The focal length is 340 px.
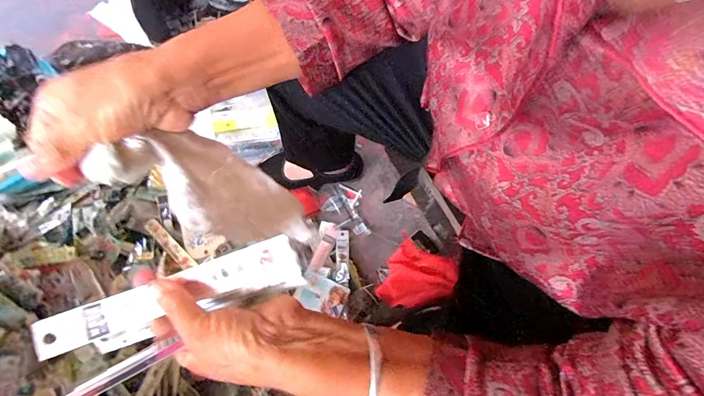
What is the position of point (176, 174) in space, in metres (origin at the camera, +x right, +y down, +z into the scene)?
(-0.138, -0.018, 0.270)

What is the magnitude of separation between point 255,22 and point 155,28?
69.0 centimetres

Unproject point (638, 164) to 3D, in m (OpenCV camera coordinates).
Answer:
(0.125, -0.015, 0.150)

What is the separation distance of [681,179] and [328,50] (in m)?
0.24

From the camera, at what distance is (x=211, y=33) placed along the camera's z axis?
24.0 centimetres

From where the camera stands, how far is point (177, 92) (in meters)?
0.23

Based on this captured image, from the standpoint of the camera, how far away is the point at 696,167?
126 mm

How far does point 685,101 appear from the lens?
110mm

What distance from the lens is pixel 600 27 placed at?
0.431 ft

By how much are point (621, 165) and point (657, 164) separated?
1.6cm

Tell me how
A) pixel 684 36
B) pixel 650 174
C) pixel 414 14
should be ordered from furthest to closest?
pixel 414 14 → pixel 650 174 → pixel 684 36

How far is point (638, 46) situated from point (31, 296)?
0.85 metres

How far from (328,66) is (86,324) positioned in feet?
0.86

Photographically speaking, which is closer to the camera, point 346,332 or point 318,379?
point 318,379

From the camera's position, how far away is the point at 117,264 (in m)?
0.66

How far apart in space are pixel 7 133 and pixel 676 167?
1090 millimetres

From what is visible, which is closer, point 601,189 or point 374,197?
point 601,189

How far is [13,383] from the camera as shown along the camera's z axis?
1.903 ft

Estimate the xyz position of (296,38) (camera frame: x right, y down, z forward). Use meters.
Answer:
(-0.043, -0.122, 0.263)

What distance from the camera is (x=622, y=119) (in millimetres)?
146

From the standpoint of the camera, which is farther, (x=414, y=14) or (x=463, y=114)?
(x=414, y=14)

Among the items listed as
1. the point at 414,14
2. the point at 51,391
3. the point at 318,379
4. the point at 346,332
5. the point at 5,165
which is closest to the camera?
the point at 318,379

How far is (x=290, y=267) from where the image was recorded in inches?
9.87
